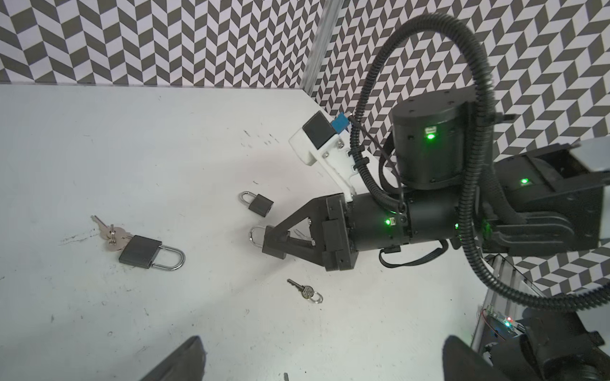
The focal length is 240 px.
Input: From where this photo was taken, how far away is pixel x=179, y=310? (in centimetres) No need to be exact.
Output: 25 cm.
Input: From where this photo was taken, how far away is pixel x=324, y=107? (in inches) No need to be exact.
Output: 32 in.
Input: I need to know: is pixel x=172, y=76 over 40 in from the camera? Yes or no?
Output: No.
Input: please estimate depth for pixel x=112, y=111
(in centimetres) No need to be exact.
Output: 42 cm.
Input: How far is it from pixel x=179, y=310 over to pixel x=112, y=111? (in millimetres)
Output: 343 mm.
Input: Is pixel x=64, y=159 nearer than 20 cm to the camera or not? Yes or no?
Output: No.
